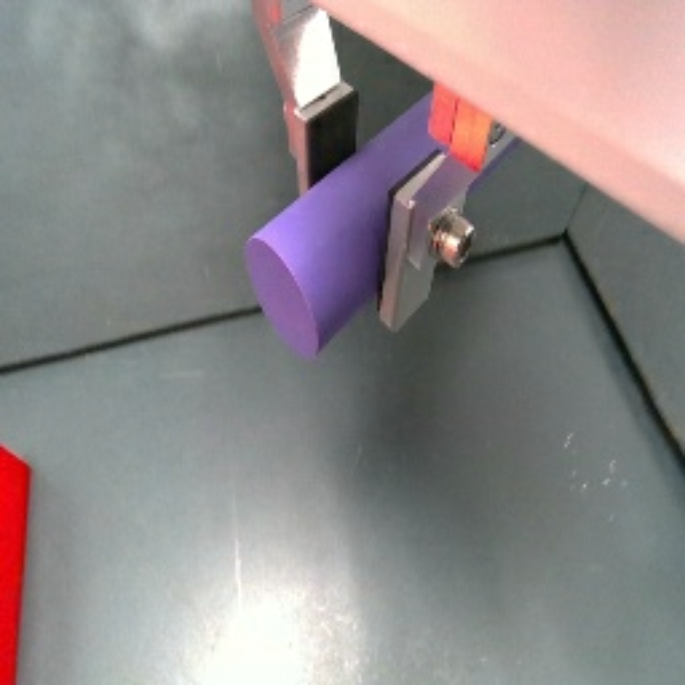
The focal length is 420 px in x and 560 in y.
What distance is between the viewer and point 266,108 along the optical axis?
0.871 feet

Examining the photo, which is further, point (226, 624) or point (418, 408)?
point (418, 408)

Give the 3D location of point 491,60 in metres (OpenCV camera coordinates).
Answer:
(0.020, -0.028, 0.053)

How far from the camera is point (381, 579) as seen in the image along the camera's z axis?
21.9 centimetres

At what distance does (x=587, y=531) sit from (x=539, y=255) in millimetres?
149

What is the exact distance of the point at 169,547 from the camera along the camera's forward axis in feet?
0.763

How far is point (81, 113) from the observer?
0.258 m

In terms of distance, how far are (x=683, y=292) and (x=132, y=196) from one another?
339 millimetres

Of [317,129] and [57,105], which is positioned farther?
[57,105]

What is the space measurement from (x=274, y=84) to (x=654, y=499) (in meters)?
0.286

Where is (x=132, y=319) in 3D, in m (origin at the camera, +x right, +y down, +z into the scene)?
(-0.138, -0.013, 0.285)

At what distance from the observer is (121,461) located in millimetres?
256

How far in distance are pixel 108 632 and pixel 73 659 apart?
0.70 inches

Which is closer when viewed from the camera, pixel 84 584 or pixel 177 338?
pixel 84 584

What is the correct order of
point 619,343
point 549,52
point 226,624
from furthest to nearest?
point 619,343 > point 226,624 > point 549,52

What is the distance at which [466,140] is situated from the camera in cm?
9.2

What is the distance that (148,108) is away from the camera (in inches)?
10.24

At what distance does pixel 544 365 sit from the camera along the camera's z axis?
266 mm

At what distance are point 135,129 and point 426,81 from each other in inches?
7.38

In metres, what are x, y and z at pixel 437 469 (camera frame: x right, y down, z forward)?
(0.060, 0.054, 0.242)

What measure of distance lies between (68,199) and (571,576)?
1.108 feet

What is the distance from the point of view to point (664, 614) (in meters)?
0.204

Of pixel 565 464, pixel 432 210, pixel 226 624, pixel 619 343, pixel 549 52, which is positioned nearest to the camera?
pixel 549 52
